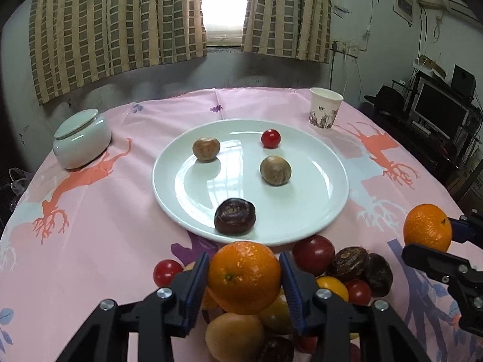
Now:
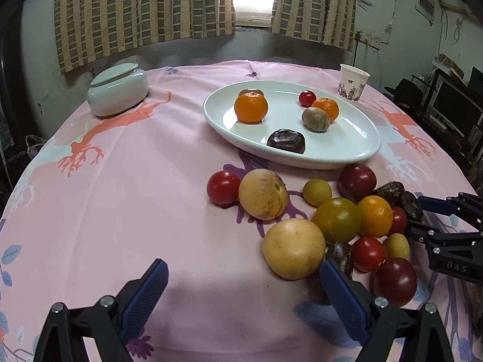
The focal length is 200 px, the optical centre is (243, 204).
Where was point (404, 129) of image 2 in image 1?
[382, 156]
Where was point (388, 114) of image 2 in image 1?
[365, 139]
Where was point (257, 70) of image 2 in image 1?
[223, 102]
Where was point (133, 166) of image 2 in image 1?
[93, 241]
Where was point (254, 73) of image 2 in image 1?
[218, 107]
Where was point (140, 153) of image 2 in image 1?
[99, 224]
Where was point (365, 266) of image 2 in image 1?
[310, 350]
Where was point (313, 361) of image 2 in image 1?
out of view
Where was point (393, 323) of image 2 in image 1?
on the gripper
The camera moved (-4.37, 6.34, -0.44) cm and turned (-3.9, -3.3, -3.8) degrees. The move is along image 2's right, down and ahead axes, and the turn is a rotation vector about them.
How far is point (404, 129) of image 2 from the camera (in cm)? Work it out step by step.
Same point in image 1: (382, 156)
Lens distortion: too large to triangulate
Depth by eye ≈ 30.5 cm
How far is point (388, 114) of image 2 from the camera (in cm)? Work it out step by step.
Same point in image 1: (365, 139)
Lens distortion: too large to triangulate
Depth by eye ≈ 34.4 cm
